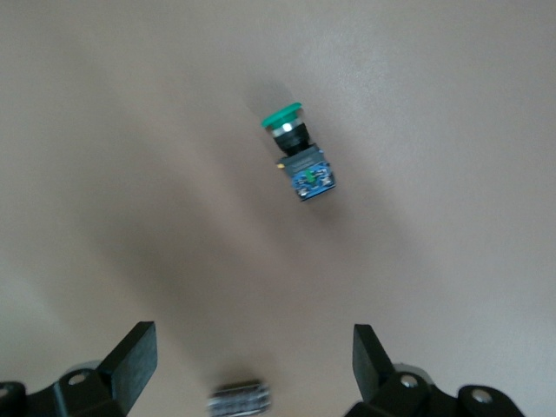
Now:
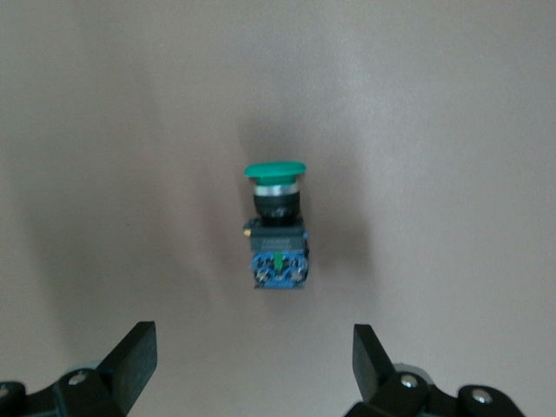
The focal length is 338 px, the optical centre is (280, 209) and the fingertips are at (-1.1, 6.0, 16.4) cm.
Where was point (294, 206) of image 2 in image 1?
[304, 133]
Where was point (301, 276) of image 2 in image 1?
[330, 179]
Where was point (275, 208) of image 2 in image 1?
[291, 139]
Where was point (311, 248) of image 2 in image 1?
[329, 161]
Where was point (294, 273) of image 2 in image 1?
[324, 179]
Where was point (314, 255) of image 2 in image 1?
[333, 165]
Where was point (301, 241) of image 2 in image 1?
[319, 155]
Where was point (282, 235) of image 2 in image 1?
[304, 156]
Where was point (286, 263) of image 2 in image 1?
[315, 175]
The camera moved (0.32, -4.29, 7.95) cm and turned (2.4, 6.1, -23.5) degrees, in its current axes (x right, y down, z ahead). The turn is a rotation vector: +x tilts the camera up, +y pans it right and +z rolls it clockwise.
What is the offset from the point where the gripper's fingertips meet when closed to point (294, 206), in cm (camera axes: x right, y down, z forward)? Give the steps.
Same point in image 1: (304, 133)
Lens distortion: small
Without the rotation = (304, 133) rotated by (-2.4, -6.1, 23.5) degrees = (294, 156)
Disparity in y = 156 − 206 = -50 px
Pixels from centre = 156 − 209 = -53 px
Depth = (focal length × move down − pixels from centre × move ahead) ÷ disparity = (338 × (-4.29) − (-53) × 7.95) ÷ (-50) = (-1450.02 − (-421.35)) ÷ (-50) = -1028.67 ÷ (-50) = 20.6 cm
Right of the camera = (x − centre x) × depth ÷ focal length = (294 − 280) × 20.6 ÷ 338 = 0.9 cm
Down from the camera = (y − centre y) × depth ÷ focal length = (206 − 209) × 20.6 ÷ 338 = -0.2 cm
Offset = (right, down, depth) − fingertips = (0.9, -0.2, 20.6) − (-1.1, 6.0, 16.4) = (2.0, -6.2, 4.2) cm
Between the fingers? no
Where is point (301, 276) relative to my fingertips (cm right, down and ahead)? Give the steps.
Same point in image 1: (330, 179)
Lens distortion: small
Without the rotation = (330, 179) rotated by (-2.4, -6.1, 23.5) degrees = (299, 208)
Disparity in y = 208 − 276 = -68 px
Pixels from centre = 208 − 209 = -1 px
Depth = (focal length × move down − pixels from centre × move ahead) ÷ disparity = (338 × (-4.29) − (-1) × 7.95) ÷ (-68) = (-1450.02 − (-7.95)) ÷ (-68) = -1442.07 ÷ (-68) = 21.2 cm
Right of the camera = (x − centre x) × depth ÷ focal length = (301 − 280) × 21.2 ÷ 338 = 1.3 cm
Down from the camera = (y − centre y) × depth ÷ focal length = (276 − 209) × 21.2 ÷ 338 = 4.2 cm
Offset = (right, down, depth) − fingertips = (1.3, 4.2, 21.2) − (-1.1, 6.0, 16.4) = (2.4, -1.8, 4.8) cm
Between the fingers? no
